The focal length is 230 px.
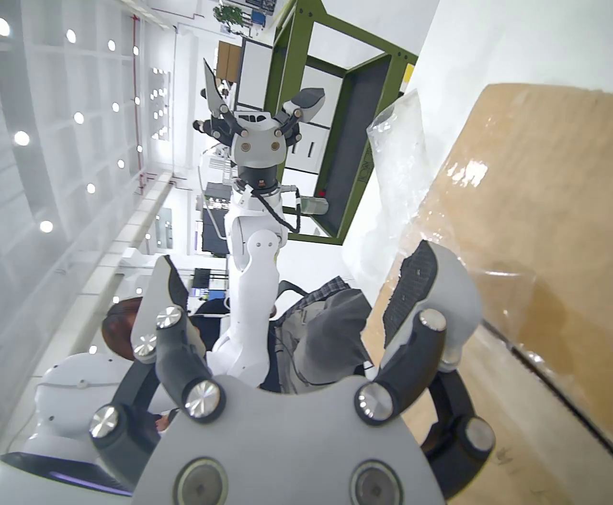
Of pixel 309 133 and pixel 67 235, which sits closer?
pixel 309 133

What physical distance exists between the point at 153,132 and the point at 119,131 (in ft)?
2.499

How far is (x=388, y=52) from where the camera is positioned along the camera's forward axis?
64.9 cm

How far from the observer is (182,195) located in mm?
5942

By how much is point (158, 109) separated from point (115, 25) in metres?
1.940

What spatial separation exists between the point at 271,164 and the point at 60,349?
5.352m

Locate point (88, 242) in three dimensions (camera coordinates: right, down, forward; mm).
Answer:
(-4371, -4, 4656)

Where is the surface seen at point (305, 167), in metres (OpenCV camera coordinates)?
(0.072, -0.593, 1.798)

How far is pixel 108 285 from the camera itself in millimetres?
4502

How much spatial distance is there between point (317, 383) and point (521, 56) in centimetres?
77.7

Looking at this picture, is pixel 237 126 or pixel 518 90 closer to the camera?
pixel 518 90

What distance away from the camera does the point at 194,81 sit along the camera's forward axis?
18.162 feet

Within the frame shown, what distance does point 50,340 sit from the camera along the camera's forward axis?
359.9 centimetres

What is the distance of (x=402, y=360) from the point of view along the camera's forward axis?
0.211 feet

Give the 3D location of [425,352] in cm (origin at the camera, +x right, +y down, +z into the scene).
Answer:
(3.9, 3.3, 6.5)

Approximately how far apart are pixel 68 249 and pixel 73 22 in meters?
4.281

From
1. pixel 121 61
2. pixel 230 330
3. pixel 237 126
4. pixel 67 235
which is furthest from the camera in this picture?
pixel 121 61

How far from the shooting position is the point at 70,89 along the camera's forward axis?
391.9 centimetres

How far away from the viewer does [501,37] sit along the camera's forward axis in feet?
0.785

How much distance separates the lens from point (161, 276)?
0.101 meters

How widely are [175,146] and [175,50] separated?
7.369 ft

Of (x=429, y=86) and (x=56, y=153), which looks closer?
(x=429, y=86)

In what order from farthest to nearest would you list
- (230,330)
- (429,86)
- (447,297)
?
(230,330), (429,86), (447,297)
